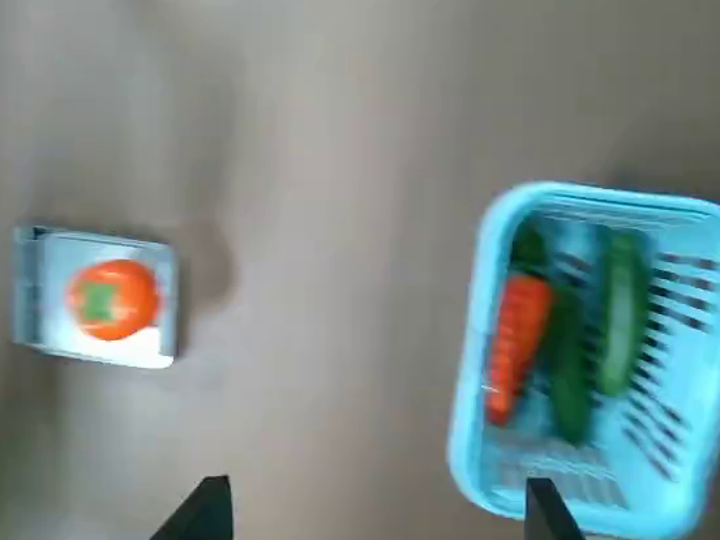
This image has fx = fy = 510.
When the tomato at x=114, y=296 and the slatted light-blue plastic basket at x=635, y=485 are compared, the object farther from the robot's fingertips is the tomato.
The vertical direction in the picture that takes the cucumber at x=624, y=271 to the slatted light-blue plastic basket at x=635, y=485 is down.
Horizontal centring requires the cucumber to move toward the left.
